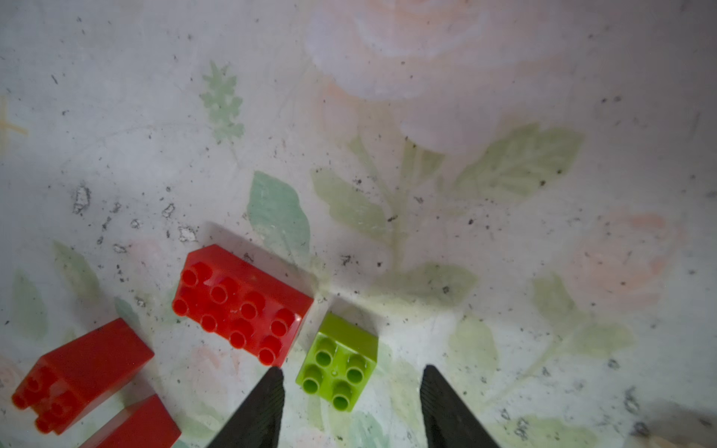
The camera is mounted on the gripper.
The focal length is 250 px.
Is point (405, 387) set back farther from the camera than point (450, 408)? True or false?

True

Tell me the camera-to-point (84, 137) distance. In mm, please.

141mm

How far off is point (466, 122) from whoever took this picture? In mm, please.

112mm

